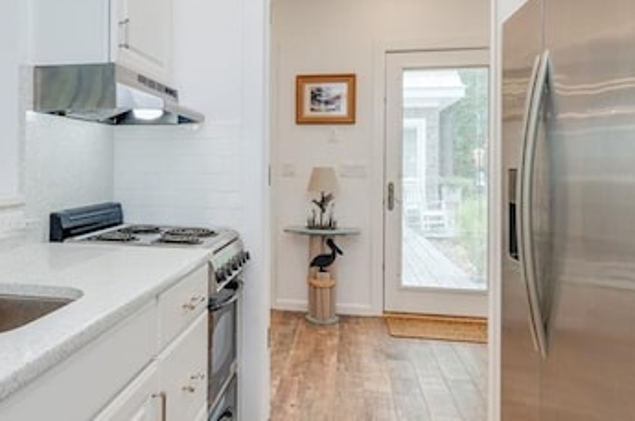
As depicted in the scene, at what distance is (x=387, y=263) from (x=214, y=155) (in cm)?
231

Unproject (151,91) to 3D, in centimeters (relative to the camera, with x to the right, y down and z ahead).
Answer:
(-60, -43, 169)

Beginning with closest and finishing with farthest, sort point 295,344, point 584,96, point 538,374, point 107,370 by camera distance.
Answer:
1. point 107,370
2. point 584,96
3. point 538,374
4. point 295,344

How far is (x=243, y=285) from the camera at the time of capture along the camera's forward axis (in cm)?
228

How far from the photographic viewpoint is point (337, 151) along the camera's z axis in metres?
4.14

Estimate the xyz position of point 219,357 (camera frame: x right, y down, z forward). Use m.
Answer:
(-0.39, 0.56, 1.94)

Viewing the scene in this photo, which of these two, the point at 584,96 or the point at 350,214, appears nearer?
the point at 584,96

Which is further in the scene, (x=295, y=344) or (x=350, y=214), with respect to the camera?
(x=350, y=214)

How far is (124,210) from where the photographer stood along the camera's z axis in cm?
229

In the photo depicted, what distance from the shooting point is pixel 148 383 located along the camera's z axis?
3.93 feet

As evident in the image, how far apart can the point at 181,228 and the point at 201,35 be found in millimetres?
888

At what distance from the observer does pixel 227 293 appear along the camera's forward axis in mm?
1895

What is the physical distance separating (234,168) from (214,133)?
19cm

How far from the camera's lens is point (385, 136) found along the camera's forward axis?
162 inches

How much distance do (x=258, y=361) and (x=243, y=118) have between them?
1.10 metres

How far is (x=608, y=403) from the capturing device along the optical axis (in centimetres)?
143

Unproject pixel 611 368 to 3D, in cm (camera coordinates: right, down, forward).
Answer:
(69, 37, 139)

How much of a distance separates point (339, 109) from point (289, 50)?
64 cm

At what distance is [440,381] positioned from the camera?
3.10 metres

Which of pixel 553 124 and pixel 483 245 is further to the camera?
pixel 483 245

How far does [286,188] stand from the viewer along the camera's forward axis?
418cm

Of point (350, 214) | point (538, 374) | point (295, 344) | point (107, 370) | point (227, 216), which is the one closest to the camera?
point (107, 370)

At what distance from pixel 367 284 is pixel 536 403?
7.79 feet
